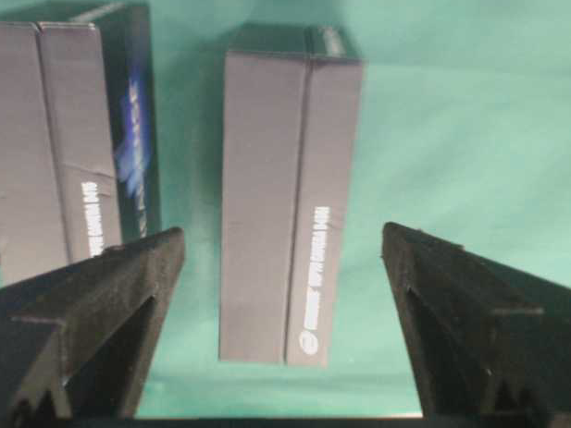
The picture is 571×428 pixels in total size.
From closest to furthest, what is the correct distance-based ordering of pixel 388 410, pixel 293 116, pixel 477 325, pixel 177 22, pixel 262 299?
pixel 477 325 → pixel 293 116 → pixel 262 299 → pixel 177 22 → pixel 388 410

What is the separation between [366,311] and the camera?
0.376m

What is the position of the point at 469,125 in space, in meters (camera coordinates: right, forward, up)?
(0.099, 0.325, 0.048)

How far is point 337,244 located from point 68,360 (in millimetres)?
170

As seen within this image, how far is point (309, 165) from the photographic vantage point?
240mm

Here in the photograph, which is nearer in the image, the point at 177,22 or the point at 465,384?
the point at 465,384

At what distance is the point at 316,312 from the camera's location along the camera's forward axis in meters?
0.272

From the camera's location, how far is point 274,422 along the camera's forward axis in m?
0.072

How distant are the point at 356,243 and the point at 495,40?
0.134 m

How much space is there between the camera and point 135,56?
275 millimetres

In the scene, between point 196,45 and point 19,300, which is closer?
point 19,300

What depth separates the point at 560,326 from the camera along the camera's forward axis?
88 millimetres

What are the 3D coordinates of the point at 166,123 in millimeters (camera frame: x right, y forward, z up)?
(-64, 325, 49)

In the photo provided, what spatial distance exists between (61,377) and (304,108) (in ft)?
0.513

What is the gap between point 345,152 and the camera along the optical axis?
0.238m

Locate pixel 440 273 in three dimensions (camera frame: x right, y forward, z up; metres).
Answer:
(0.030, 0.116, -0.011)

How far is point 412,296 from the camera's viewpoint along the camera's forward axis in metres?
0.138

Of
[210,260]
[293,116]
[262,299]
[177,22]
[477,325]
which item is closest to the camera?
[477,325]

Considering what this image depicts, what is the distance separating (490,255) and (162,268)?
0.859 ft

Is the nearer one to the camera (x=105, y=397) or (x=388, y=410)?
(x=105, y=397)

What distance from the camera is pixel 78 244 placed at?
25.6cm

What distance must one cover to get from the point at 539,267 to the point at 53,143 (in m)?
0.282

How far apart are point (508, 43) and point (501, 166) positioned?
0.067 m
